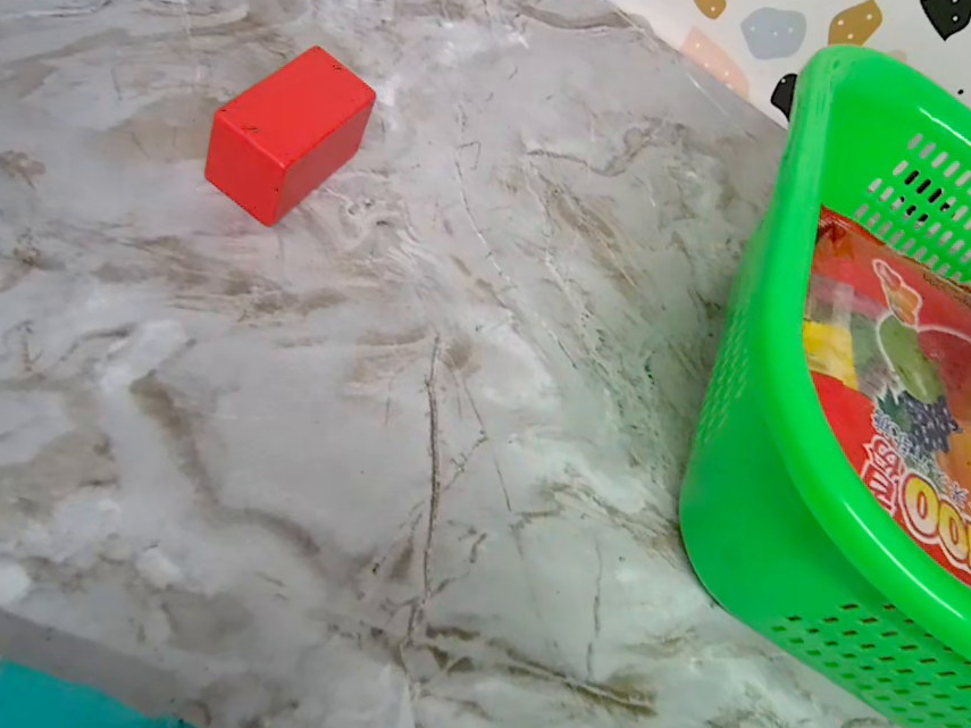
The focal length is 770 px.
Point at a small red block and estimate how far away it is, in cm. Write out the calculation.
Position in the image: (294, 126)
Edges: (220, 190), (354, 74)
Apparent size = sqrt((354 - 220)^2 + (190 - 74)^2) = 177 px
Actual size: about 6.1 cm
Depth = focal length * actual size / apparent size = 770 * 6.1 / 177 = 26.5 cm
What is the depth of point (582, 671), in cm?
23.3
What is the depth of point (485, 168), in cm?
32.9
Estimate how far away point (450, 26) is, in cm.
36.9
